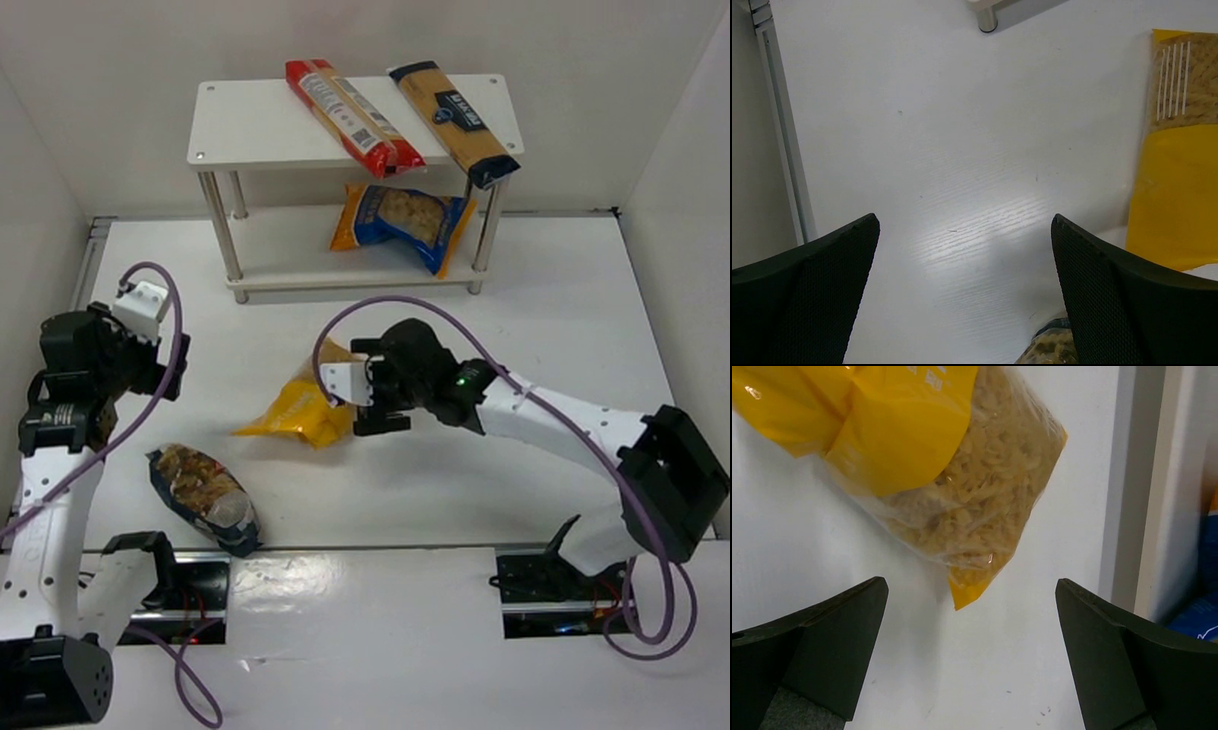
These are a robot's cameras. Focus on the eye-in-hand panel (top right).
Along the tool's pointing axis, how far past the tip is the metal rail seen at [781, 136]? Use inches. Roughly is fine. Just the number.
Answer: 10
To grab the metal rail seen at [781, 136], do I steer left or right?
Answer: left
